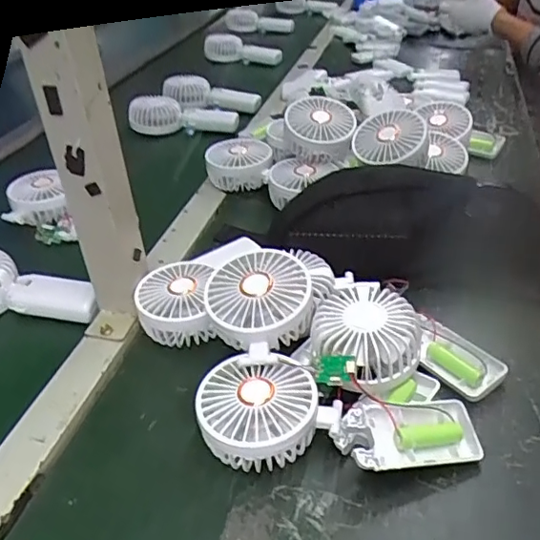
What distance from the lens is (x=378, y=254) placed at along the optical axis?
55.0 centimetres

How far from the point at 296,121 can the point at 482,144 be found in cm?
27.7

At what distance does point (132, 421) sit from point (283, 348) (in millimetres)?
137

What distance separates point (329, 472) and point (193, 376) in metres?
0.145

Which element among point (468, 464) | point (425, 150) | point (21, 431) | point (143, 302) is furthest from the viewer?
point (425, 150)

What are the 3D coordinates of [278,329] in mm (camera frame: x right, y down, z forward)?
(6, 45, 416)

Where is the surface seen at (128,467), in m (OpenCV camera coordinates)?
(-0.105, 0.147, 0.411)

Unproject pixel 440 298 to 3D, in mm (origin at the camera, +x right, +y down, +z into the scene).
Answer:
(165, 27, 535)

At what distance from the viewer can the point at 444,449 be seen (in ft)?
1.260

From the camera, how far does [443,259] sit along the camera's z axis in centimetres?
54.1

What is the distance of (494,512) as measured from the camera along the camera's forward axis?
0.362m

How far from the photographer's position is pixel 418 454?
14.89 inches

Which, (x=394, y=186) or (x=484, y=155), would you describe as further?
(x=484, y=155)

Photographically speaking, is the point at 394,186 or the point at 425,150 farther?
the point at 425,150

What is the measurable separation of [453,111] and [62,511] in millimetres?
668

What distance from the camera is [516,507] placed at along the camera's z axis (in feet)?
1.200

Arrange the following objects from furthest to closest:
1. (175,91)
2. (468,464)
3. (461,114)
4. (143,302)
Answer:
(175,91) → (461,114) → (143,302) → (468,464)

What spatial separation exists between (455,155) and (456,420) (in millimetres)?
385

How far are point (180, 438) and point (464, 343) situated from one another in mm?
242

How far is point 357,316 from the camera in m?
0.434

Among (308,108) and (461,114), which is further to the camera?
(461,114)

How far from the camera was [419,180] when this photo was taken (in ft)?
1.834

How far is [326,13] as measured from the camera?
145.9 centimetres
